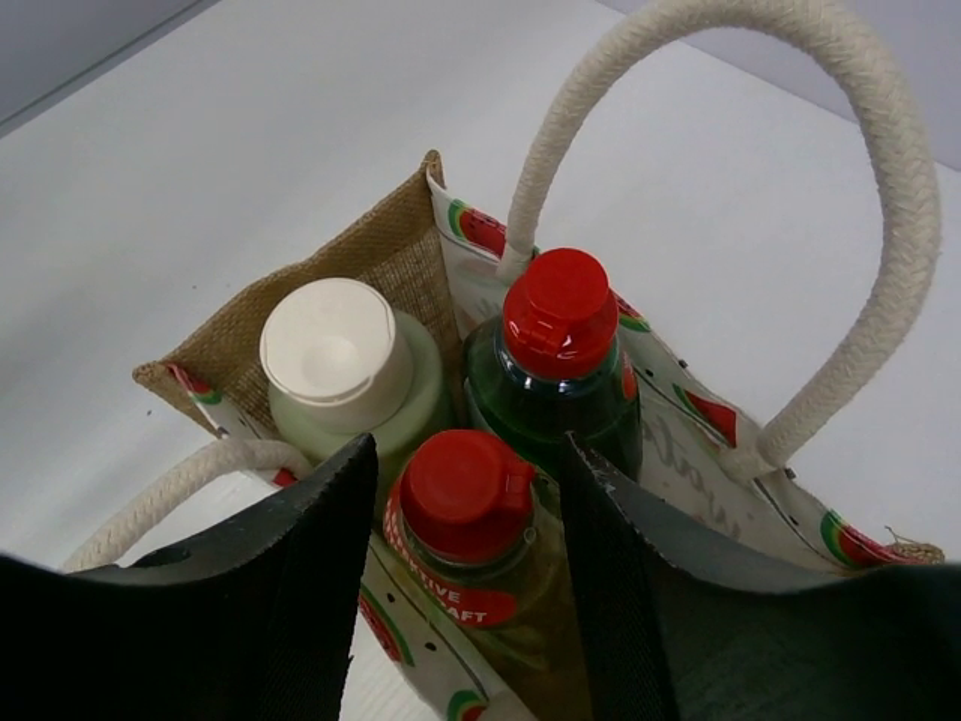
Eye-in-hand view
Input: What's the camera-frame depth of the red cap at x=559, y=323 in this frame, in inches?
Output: 5.6 in
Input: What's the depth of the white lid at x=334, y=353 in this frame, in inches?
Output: 7.7 in
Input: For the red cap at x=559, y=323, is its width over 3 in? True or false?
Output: false
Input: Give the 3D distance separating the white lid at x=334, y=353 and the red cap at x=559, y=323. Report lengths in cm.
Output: 8.7 cm
